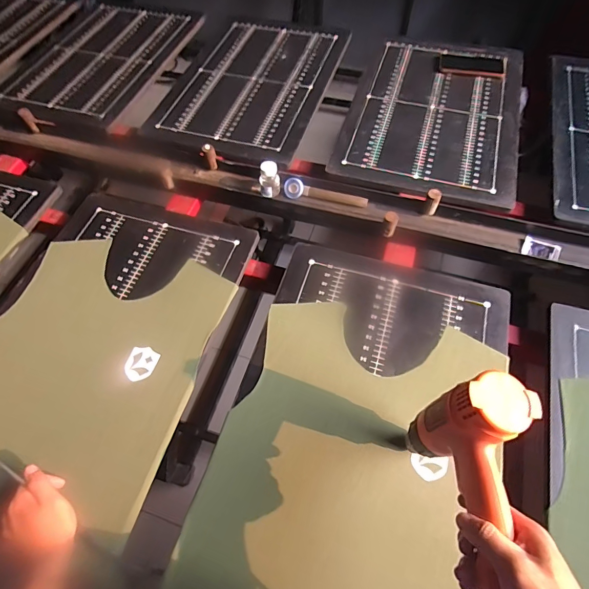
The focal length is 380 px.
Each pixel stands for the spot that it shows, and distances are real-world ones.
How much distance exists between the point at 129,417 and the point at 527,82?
5.572 ft

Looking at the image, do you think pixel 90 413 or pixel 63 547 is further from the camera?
pixel 90 413

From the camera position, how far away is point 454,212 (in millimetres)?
725

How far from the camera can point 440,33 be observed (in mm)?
1926

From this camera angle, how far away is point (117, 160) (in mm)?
865

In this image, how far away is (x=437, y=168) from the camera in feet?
2.646

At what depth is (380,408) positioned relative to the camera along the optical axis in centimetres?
57.6

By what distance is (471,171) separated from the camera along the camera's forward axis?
79.5 cm

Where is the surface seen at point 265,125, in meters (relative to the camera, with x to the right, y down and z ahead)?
(-0.068, -0.400, 0.888)

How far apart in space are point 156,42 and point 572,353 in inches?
49.85

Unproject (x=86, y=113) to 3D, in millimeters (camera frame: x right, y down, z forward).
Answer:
(-521, -454, 942)

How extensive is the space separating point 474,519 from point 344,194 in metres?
0.592

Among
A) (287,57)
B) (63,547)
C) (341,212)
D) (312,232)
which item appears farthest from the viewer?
(312,232)

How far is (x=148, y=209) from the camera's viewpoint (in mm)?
778

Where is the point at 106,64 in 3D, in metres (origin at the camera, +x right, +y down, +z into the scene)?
(-0.511, -0.627, 1.024)

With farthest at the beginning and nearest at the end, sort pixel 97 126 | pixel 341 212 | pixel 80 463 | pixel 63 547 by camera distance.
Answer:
1. pixel 97 126
2. pixel 341 212
3. pixel 80 463
4. pixel 63 547

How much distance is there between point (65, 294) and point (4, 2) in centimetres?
116.1

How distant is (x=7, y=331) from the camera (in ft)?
2.144

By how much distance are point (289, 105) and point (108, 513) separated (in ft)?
2.942

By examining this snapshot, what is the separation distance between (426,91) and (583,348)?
0.685 meters

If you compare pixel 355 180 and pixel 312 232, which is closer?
pixel 355 180

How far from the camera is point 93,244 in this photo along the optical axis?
29.24 inches

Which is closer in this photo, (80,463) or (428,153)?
(80,463)
